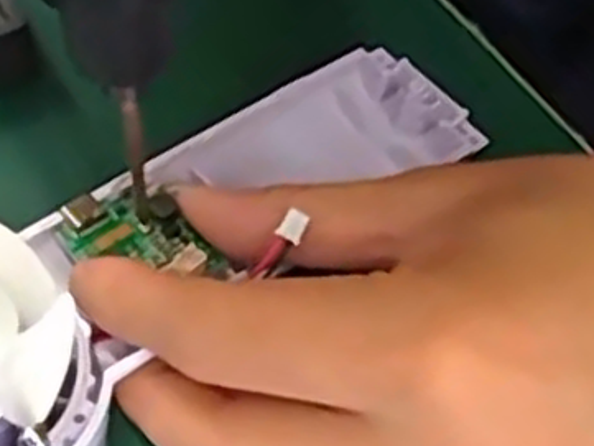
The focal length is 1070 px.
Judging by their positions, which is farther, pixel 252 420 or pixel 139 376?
pixel 139 376

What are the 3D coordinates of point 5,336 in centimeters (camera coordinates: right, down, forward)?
(-5.6, 2.2, 20.3)

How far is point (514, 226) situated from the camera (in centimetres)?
19.9

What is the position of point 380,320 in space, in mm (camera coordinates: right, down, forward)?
(13, 16, 182)

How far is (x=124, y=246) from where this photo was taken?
0.796ft

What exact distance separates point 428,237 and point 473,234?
0.012 meters

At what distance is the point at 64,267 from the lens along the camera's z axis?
245 mm

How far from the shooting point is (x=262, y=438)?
203 millimetres

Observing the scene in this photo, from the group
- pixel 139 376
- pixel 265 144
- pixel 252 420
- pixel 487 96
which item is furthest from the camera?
pixel 487 96

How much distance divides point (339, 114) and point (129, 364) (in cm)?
9.9

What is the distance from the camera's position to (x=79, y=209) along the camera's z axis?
24.3cm

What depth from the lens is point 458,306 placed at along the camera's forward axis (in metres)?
0.181

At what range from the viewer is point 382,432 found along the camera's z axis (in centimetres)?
18.5

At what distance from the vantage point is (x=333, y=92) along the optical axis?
0.288 metres

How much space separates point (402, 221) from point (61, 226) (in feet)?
0.256

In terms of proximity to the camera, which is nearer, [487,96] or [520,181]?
[520,181]

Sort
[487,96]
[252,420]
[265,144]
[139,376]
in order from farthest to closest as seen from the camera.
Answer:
1. [487,96]
2. [265,144]
3. [139,376]
4. [252,420]

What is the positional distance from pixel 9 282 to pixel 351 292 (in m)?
0.072

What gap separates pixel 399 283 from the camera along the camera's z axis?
0.187 metres

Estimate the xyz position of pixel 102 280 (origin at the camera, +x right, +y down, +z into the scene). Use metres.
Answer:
(-0.040, 0.012, 0.220)

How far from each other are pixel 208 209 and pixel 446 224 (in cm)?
5.9
